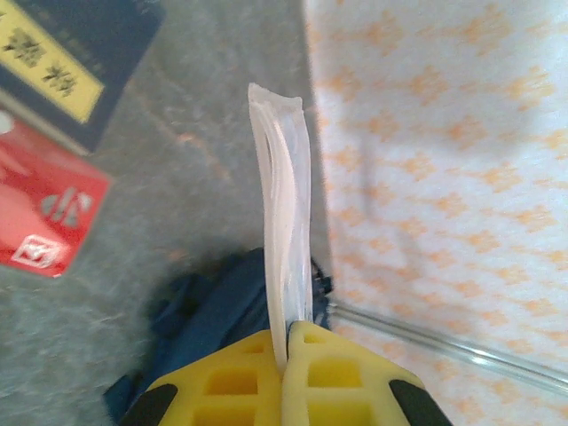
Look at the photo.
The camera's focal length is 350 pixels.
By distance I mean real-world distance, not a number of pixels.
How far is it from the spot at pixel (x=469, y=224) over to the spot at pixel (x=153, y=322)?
551 millimetres

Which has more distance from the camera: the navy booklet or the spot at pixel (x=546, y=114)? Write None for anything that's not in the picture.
the spot at pixel (x=546, y=114)

